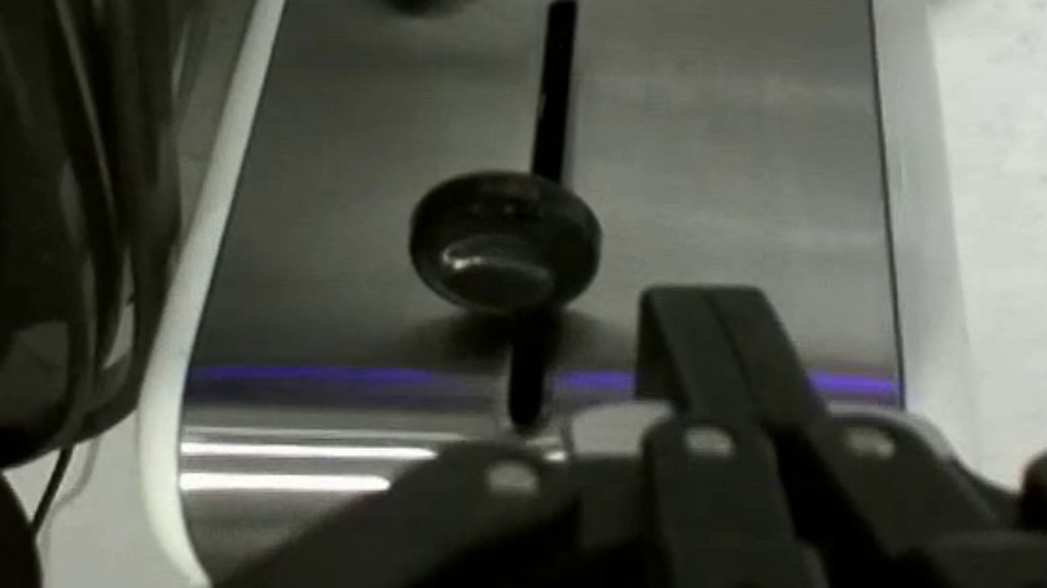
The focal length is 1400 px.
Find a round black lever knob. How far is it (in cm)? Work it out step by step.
Pixel: (506, 238)
Edges: (410, 243), (600, 243)
Apparent span = 600 - 410 = 190 px
Actual span ≈ 3.2 cm
Distance = focal length · actual span / apparent span = 1400 · 3.2 / 190 = 23.6 cm
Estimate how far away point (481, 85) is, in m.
0.298
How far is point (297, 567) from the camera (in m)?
0.107
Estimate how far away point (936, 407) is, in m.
0.239
